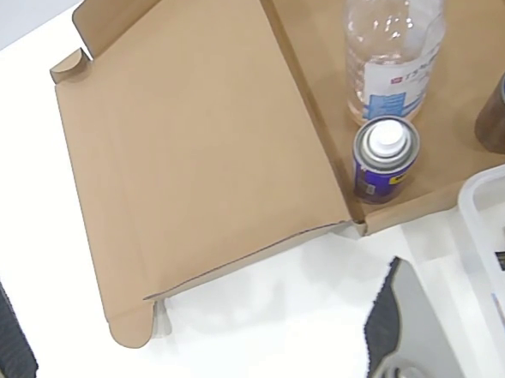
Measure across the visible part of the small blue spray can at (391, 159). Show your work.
Physical size ≈ 4.3 cm
Opposite edges: (353, 159), (417, 159)
Apparent size = 417 - 353 = 64 px
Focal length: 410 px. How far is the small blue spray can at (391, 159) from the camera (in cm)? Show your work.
Depth = focal length · physical size / apparent size = 410 · 4.3 / 64 = 27.5 cm
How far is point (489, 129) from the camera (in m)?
0.329
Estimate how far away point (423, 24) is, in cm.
24.9
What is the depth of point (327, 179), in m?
0.331
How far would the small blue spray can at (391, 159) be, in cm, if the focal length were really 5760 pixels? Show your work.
Depth = focal length · physical size / apparent size = 5760 · 4.3 / 64 = 387.0 cm
